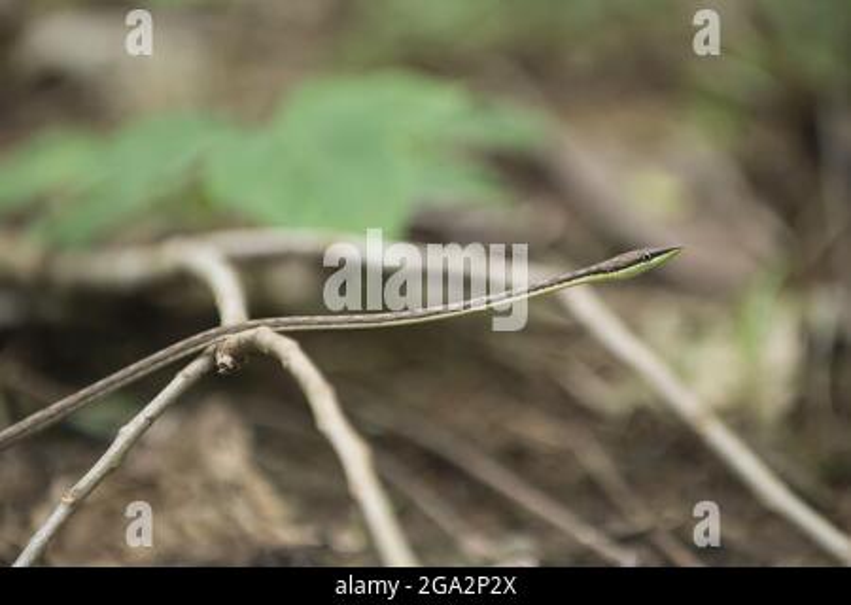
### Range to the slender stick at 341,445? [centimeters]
56.0

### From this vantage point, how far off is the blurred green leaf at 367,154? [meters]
0.815

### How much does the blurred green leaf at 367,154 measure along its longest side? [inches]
7.5

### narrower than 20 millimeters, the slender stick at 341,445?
yes

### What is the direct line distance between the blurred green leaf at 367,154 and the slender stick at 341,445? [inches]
11.4

